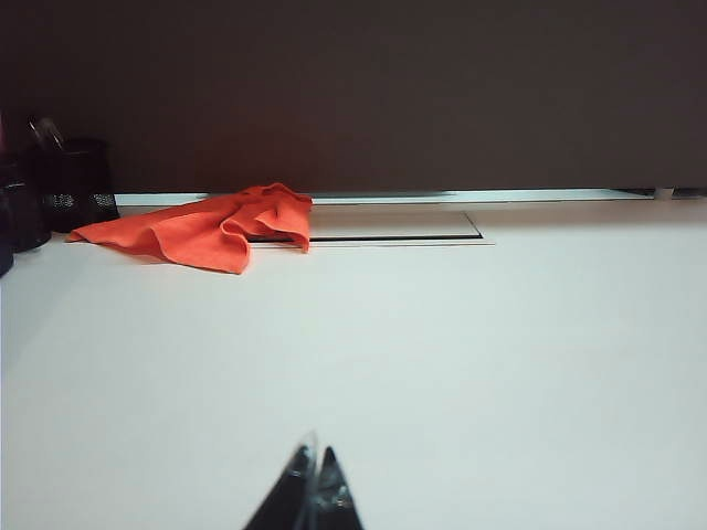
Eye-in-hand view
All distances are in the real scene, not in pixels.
Operator: What is the distance between point 264,424 and point 176,101, measured point to point? A rough figure will do. Spell it out.
Robot: Four hundred sixty-two millimetres.
Operator: If I'm looking through this camera, how far away is point 307,381? A rough figure will do. Spell it out.
Robot: Three hundred seventy-one millimetres.
Operator: Tell which is farther away: point 630,329 or point 176,101.
Robot: Point 176,101.
Operator: Do you think point 403,300 or point 264,424 is closer to the camera?
Robot: Point 264,424.
Operator: Find the depth of point 72,105. A rough figure will do. Spell it out.
Robot: Six hundred twenty-two millimetres.
Operator: What depth does the camera see point 506,35 at? A rough figure will do. Spell it out.
Robot: Six hundred twenty-four millimetres.
Operator: How far apart, point to point, are point 72,105 and point 307,381? A rough figure will do. Spell it out.
Robot: Four hundred ninety-four millimetres.
